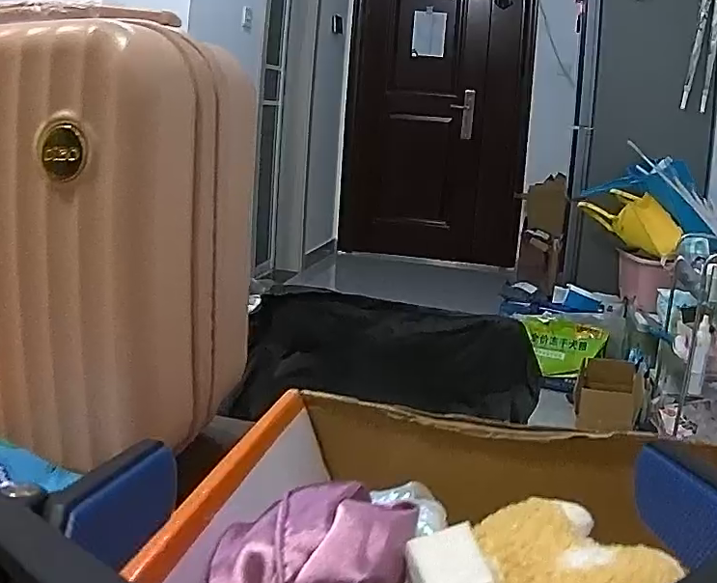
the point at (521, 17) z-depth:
4.21 metres
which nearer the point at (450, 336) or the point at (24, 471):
the point at (24, 471)
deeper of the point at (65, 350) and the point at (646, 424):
the point at (646, 424)
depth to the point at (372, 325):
1.17 metres
